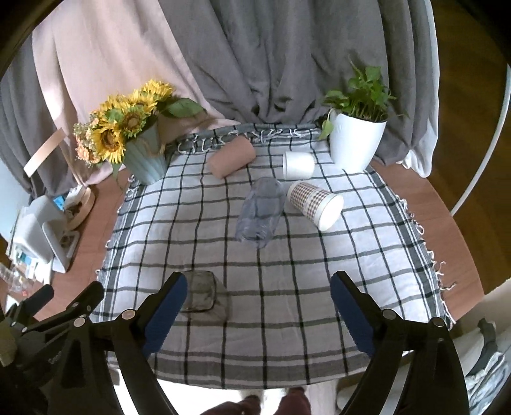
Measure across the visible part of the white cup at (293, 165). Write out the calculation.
Actual size ≈ 7.2 cm
Edges: (282, 165), (315, 165)
Size in pixels = 315 - 282 = 33 px
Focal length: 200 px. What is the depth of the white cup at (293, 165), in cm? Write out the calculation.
Depth = focal length × actual size / size in pixels = 200 × 7.2 / 33 = 43.6 cm
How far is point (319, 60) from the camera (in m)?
0.392
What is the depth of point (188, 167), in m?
0.523
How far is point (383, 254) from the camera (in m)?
0.311
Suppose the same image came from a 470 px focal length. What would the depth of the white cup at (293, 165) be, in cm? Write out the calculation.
Depth = focal length × actual size / size in pixels = 470 × 7.2 / 33 = 102.5 cm
